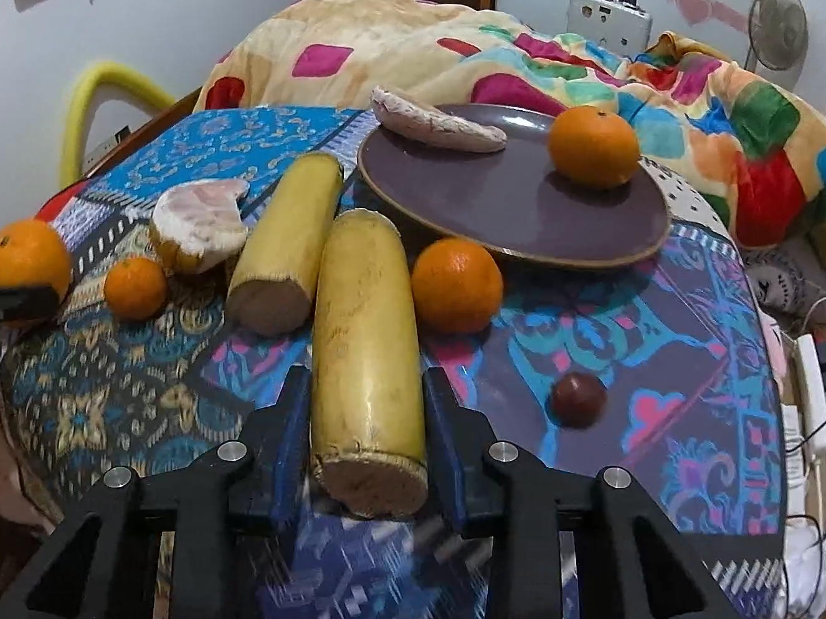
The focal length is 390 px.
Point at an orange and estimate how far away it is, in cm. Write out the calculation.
Location: (455, 276)
Edges: (457, 238), (457, 333)
Size in pixels = 333 - 238 = 95 px
Actual size ≈ 3.5 cm
Depth = focal length × actual size / size in pixels = 390 × 3.5 / 95 = 14.4 cm
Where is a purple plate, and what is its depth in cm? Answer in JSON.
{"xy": [507, 200], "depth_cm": 20.6}
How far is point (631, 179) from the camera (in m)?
0.20
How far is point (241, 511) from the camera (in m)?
0.06
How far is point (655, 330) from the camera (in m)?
0.14
